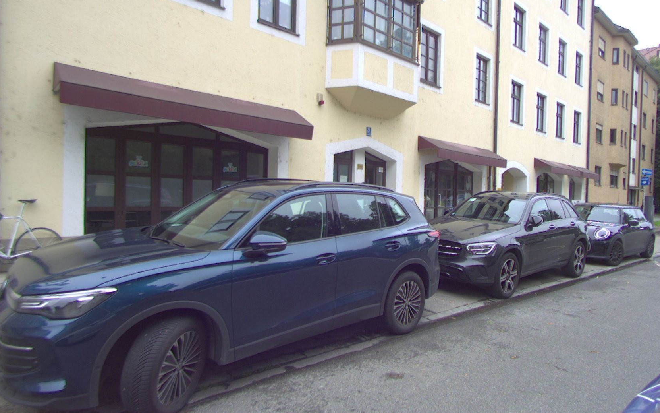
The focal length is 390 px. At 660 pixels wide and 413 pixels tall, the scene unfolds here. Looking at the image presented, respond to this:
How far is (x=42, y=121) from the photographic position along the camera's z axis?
6410 millimetres

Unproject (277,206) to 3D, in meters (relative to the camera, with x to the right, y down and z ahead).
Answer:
(-0.46, 0.00, 3.46)

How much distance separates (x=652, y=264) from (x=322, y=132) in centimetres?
857

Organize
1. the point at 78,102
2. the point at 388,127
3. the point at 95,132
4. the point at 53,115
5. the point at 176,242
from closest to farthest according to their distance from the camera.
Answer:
1. the point at 176,242
2. the point at 78,102
3. the point at 53,115
4. the point at 95,132
5. the point at 388,127

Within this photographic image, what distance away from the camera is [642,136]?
3371 centimetres

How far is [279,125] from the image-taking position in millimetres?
8472

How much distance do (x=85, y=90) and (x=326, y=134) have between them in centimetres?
570

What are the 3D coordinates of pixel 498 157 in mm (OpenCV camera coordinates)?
(6522, -1835, 15166)

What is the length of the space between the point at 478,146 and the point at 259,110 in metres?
10.1

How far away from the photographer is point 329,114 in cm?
1043

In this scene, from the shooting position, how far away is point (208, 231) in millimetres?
4557

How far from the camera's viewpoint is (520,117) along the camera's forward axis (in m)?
18.5

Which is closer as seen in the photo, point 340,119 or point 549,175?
point 340,119

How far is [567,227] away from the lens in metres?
7.47

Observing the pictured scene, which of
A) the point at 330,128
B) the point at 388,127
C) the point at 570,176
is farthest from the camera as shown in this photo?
the point at 570,176

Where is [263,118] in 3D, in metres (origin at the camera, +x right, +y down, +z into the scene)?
(-1.39, -1.76, 8.21)

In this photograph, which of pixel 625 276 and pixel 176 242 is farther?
pixel 625 276

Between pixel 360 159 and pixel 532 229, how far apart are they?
19.4ft

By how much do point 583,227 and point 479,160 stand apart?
6.68m

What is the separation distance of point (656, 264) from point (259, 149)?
32.1 feet

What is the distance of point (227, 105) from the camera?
7875 millimetres

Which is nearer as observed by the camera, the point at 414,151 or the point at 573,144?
the point at 414,151

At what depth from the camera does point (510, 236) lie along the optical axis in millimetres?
6010
